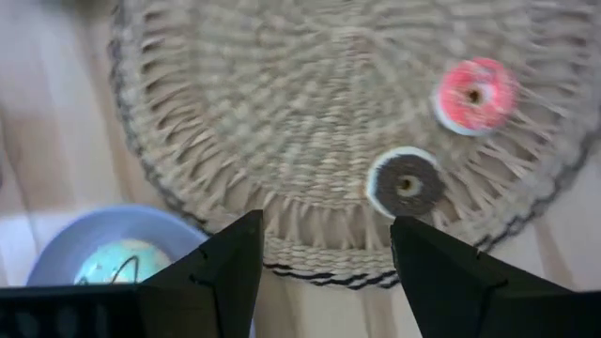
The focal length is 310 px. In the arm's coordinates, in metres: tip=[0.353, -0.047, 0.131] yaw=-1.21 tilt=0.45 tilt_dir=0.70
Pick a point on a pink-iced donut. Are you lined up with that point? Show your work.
Pink-iced donut: pixel (474, 95)
Going straight down, the gripper lands at: (342, 208)
Gap right in the picture: about 0.085 m
Gap up in the picture: about 0.073 m
Picture right, in the arm's axes = (cos(yaw), sin(yaw)) = (cos(-1.21), sin(-1.21)) = (0.353, -0.936)
Picture up, in the arm's axes = (-sin(yaw), cos(yaw)) = (0.936, 0.353)
Move = gap right * picture right + gap up * picture up = 0.085 * (0.353, -0.936) + 0.073 * (0.936, 0.353) = (0.098, -0.054) m
Target = tip + move = (0.353, -0.047) + (0.098, -0.054) = (0.451, -0.101) m
Length of the move = sqrt(0.098^2 + (-0.054)^2) = 0.112 m
Lined up (within 0.02 m)? 0.112 >= 0.02, so no
